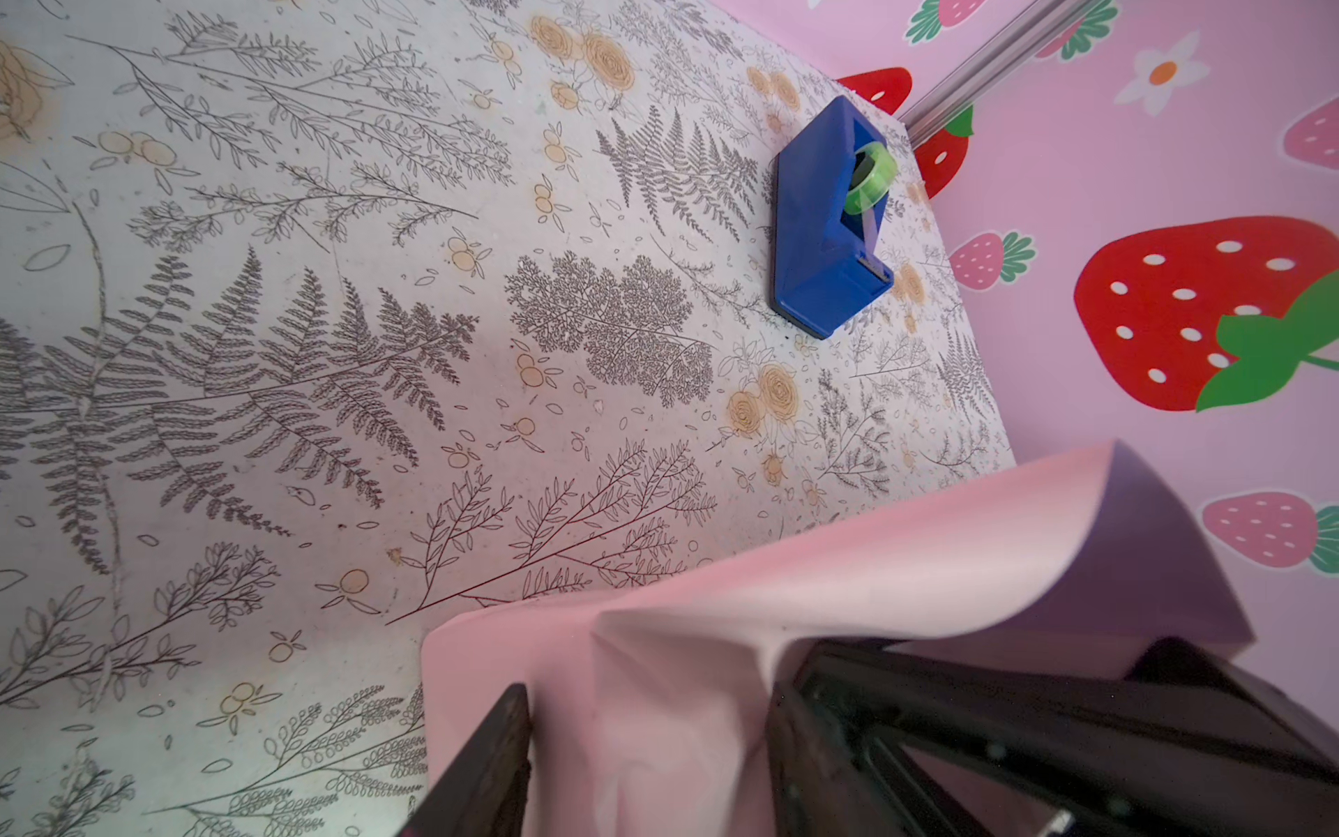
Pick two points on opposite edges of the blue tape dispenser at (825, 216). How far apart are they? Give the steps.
Actual span ≈ 7.5 cm
Edge pixels: (776, 214), (881, 220)
Span in the image = sqrt((881 - 776)^2 + (220 - 214)^2) = 105 px
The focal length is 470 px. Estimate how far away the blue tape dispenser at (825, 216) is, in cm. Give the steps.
Depth = focal length * actual span / span in the image = 470 * 7.5 / 105 = 33.6 cm
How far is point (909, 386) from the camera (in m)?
0.44
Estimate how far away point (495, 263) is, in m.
0.23
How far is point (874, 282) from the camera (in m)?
0.32
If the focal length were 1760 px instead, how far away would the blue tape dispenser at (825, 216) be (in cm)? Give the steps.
Depth = focal length * actual span / span in the image = 1760 * 7.5 / 105 = 125.7 cm
